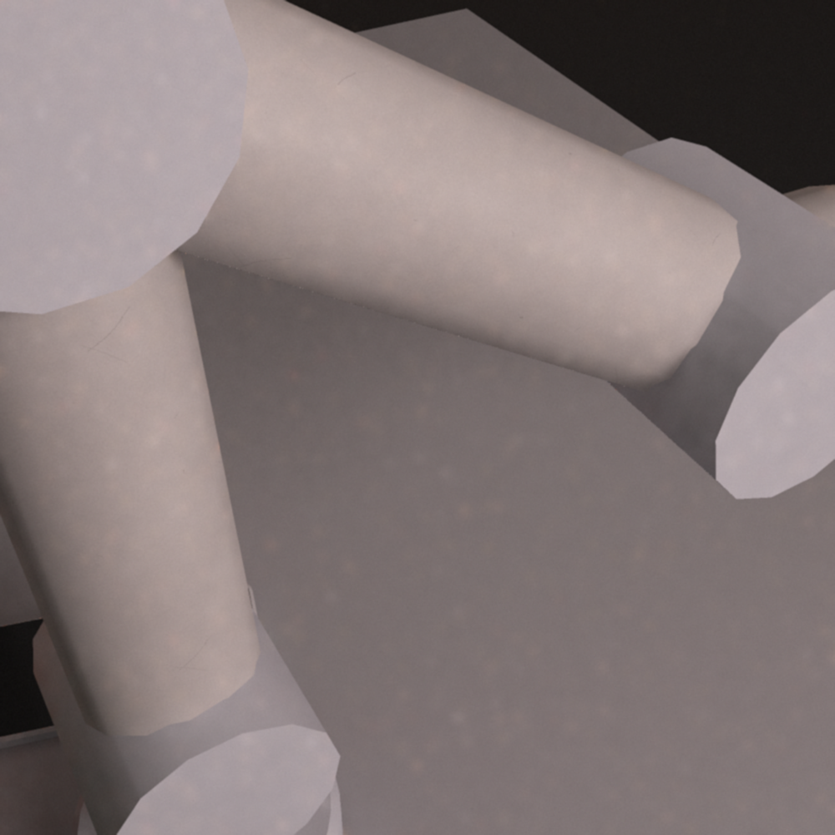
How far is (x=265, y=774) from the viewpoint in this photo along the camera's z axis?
402mm

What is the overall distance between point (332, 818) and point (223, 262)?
292 mm

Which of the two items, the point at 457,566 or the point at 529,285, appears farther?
the point at 457,566

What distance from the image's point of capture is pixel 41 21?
0.686 ft

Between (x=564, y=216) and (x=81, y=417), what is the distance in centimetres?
13.8

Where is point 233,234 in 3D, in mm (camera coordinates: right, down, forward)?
(-44, -44, 269)

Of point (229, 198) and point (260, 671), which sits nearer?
point (229, 198)

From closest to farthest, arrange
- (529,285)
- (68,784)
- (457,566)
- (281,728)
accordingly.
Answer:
1. (529,285)
2. (281,728)
3. (68,784)
4. (457,566)

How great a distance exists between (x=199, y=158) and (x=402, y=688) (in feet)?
1.265

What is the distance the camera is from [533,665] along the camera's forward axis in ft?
1.917

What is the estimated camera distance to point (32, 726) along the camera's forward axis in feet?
1.796

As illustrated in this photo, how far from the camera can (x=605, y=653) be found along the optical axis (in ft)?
1.935

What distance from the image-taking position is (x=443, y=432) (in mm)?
718

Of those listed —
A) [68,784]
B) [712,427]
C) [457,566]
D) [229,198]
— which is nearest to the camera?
[229,198]

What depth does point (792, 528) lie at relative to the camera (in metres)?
0.656

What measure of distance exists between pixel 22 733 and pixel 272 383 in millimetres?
289

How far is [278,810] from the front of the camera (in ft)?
1.382

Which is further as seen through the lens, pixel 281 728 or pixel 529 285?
pixel 281 728

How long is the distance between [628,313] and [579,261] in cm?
2.6

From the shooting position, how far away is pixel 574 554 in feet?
2.103

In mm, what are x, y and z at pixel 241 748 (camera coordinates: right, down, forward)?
(-60, 113, 385)

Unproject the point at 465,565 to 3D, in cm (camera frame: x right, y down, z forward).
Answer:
(2.7, 8.4, 63.5)

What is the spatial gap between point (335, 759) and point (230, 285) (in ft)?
1.602
